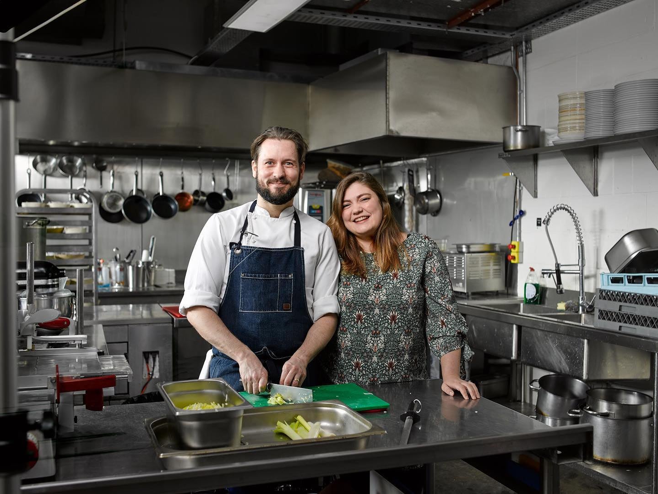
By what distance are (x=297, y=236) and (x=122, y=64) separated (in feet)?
13.5

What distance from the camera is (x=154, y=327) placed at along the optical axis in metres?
4.12

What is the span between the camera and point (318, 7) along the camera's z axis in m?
4.24

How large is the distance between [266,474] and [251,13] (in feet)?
8.73

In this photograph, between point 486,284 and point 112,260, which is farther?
point 112,260

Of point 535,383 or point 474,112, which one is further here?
point 474,112

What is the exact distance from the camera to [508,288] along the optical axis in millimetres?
4718

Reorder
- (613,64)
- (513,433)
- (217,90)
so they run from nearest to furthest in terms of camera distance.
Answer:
1. (513,433)
2. (613,64)
3. (217,90)

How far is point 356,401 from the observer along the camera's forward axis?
6.20ft

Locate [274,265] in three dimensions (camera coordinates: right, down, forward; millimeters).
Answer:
(-203, 69, 2326)

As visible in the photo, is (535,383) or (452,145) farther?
(452,145)

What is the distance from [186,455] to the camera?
1361 mm

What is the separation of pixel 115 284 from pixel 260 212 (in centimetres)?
381

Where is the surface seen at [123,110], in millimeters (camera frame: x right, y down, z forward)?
(-1780, -1186, 5415)

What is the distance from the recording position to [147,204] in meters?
6.08

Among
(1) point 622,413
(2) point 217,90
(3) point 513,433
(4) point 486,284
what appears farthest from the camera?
(2) point 217,90

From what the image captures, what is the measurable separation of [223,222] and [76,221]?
11.0 feet

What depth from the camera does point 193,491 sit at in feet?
4.50

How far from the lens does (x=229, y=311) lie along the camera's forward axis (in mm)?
2291

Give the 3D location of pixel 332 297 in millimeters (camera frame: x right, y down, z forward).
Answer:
(12, 187, 2330)

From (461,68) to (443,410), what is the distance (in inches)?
138

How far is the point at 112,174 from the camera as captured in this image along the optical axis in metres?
5.94

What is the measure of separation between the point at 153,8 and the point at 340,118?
2269 millimetres
